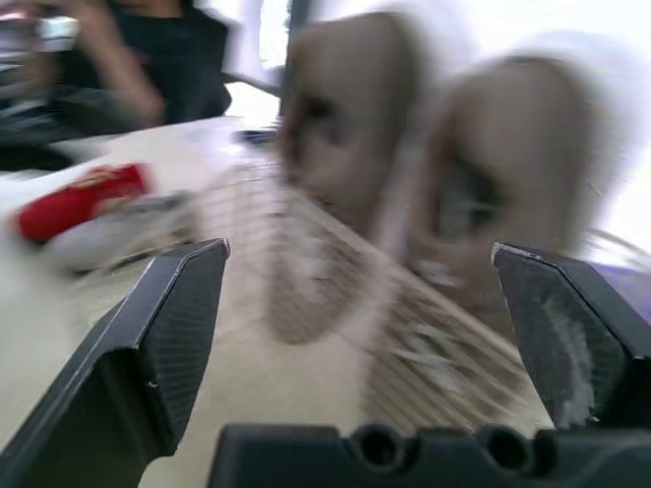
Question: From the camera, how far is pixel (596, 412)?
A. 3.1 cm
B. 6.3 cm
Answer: B.

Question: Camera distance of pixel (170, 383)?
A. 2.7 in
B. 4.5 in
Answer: A.

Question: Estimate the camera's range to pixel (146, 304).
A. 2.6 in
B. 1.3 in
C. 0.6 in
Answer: A.

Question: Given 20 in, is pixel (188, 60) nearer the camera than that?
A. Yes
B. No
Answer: B.

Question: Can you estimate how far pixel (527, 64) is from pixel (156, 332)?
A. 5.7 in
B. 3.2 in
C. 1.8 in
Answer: A.

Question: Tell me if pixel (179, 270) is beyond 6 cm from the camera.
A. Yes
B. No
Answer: A.

